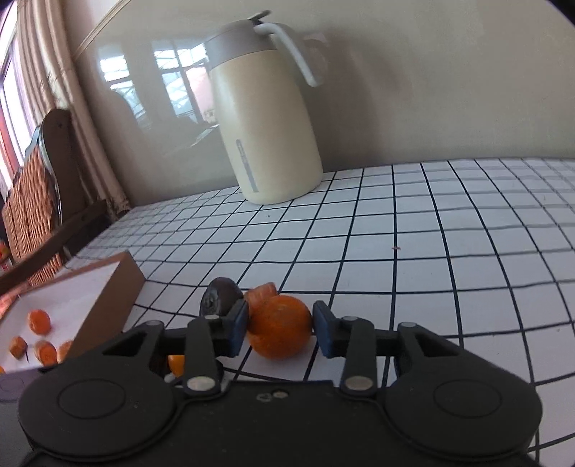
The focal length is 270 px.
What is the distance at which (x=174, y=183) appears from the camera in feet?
2.036

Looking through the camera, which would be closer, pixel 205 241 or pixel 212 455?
pixel 212 455

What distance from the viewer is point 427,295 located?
6.78 inches

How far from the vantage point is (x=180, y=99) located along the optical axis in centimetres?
48.5

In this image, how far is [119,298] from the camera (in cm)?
24.7

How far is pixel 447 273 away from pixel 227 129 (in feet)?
1.061

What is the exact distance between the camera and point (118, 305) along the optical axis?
0.242 metres

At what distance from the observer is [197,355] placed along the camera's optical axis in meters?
0.069

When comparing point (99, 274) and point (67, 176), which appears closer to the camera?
point (99, 274)

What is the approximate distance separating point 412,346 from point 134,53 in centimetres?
72.5

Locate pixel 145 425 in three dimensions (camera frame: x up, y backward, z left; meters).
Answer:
(-0.036, -0.039, 0.027)

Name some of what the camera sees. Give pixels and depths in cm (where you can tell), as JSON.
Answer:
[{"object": "checked cloth", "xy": [449, 259], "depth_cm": 19.2}, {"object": "wooden chair", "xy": [47, 187]}]

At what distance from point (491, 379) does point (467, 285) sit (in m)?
0.142

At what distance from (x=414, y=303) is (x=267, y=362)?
11.0cm

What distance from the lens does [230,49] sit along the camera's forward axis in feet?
0.914

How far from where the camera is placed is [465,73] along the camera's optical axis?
28.1cm

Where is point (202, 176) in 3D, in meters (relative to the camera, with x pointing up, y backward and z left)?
(0.155, -0.580, 0.184)

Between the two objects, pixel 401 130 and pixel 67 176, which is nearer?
pixel 401 130
